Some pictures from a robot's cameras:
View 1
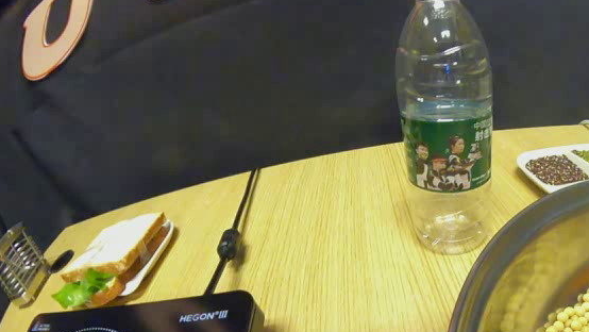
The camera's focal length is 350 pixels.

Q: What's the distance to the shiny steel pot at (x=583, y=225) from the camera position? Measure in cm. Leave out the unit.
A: 12.9
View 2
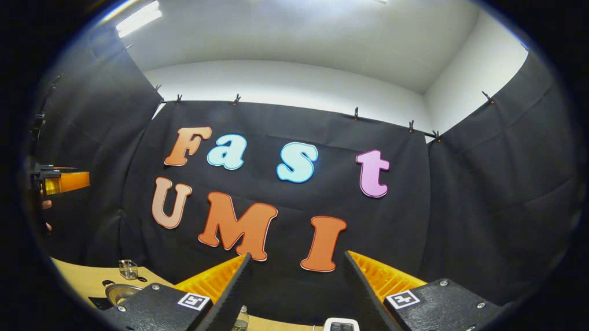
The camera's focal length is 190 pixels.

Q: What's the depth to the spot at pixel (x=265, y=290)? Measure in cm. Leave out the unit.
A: 65.7
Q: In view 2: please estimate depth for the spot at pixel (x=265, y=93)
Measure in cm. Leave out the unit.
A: 233.2
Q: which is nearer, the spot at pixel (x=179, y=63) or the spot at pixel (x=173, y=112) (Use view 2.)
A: spot at pixel (x=173, y=112)
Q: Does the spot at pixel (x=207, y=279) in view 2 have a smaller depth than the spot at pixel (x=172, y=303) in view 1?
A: yes
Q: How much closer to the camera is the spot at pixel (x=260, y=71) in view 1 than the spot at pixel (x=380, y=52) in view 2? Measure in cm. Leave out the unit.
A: 143.8
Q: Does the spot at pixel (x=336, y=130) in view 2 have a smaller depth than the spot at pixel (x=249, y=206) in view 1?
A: no
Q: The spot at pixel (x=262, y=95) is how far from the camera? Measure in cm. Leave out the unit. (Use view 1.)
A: 53.3
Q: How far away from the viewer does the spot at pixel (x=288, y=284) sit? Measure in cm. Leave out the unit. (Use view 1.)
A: 26.3
